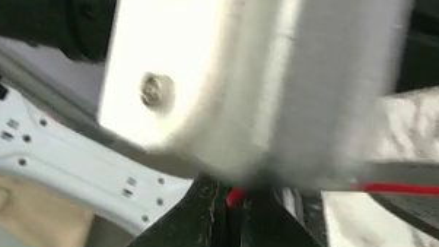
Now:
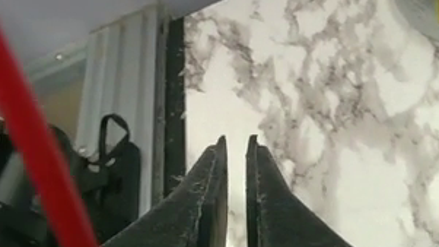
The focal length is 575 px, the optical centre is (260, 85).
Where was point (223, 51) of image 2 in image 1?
hidden
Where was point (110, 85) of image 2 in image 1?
hidden
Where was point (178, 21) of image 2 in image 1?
hidden
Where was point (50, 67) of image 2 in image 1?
hidden
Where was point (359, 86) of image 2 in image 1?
out of view
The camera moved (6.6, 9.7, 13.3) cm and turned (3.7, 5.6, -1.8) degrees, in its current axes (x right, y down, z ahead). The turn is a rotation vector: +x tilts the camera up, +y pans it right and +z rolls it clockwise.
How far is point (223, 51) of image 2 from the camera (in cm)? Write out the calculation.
In image 1: hidden, so can't triangulate
Depth ≈ 55.4 cm
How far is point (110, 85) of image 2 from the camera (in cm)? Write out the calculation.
In image 1: hidden, so can't triangulate
Depth ≈ 60.2 cm
